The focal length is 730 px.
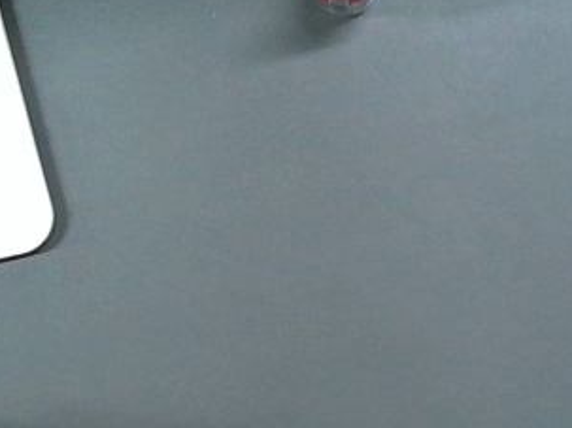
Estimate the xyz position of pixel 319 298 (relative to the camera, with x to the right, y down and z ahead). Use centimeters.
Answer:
(3.2, 7.9, 67.0)

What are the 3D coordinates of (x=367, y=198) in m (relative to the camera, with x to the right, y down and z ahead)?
(0.074, -0.013, 0.663)

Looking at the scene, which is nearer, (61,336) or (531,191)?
(531,191)

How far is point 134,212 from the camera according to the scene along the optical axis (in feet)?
2.26

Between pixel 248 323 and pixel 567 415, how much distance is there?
312mm

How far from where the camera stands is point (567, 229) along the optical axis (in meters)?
0.64

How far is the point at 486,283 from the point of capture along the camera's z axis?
651 mm

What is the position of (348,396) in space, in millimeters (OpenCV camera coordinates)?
(58, 171, 668)

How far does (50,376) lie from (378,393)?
0.30 metres

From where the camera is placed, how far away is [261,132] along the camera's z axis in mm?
673

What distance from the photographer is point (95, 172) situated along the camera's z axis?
0.69 meters

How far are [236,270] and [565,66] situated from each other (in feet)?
1.15

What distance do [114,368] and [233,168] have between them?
21.6 centimetres

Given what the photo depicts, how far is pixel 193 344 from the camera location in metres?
0.68

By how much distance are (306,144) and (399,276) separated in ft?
0.48

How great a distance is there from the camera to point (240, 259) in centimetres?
67.7

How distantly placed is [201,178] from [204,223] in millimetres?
41

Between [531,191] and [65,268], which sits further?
[65,268]

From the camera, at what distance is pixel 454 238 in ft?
2.15

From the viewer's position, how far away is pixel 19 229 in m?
0.70
